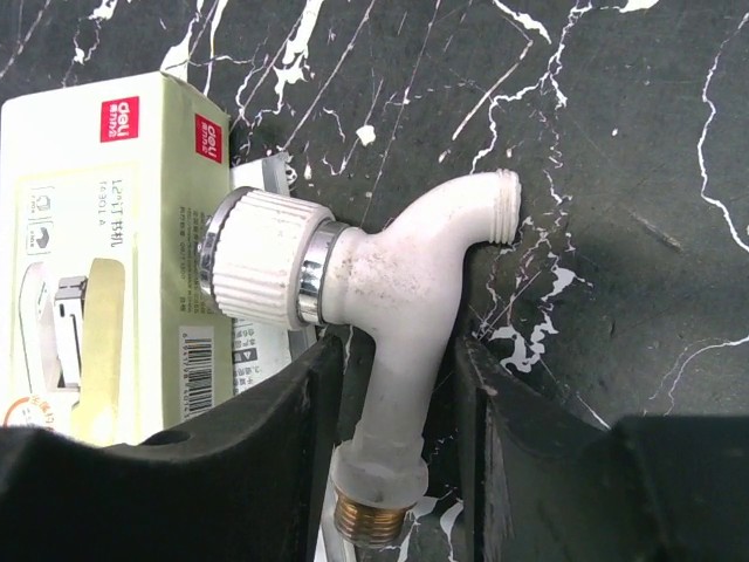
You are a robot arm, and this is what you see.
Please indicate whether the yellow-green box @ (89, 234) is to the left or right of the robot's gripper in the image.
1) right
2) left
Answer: 2)
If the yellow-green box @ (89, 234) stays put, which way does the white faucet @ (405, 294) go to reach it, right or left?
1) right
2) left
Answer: 2)
